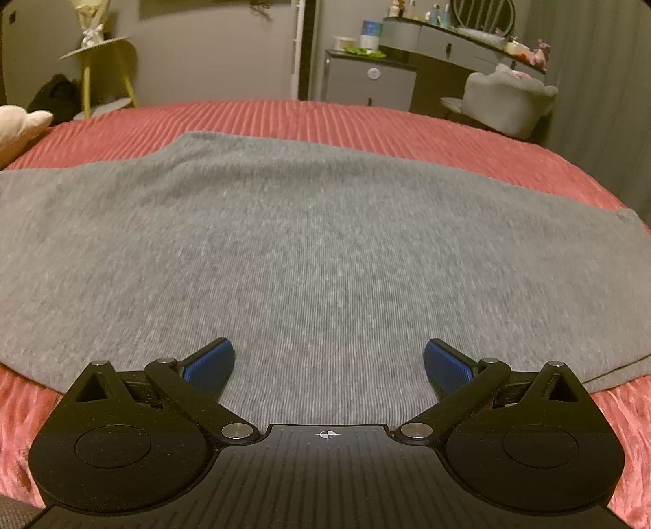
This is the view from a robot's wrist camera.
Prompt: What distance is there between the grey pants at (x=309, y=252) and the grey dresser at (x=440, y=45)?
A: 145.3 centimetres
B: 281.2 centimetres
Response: A

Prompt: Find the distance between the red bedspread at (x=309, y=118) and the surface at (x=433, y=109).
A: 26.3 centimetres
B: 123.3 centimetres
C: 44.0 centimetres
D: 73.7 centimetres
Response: B

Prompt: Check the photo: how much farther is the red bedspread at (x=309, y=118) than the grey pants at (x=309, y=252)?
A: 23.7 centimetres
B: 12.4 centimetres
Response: A

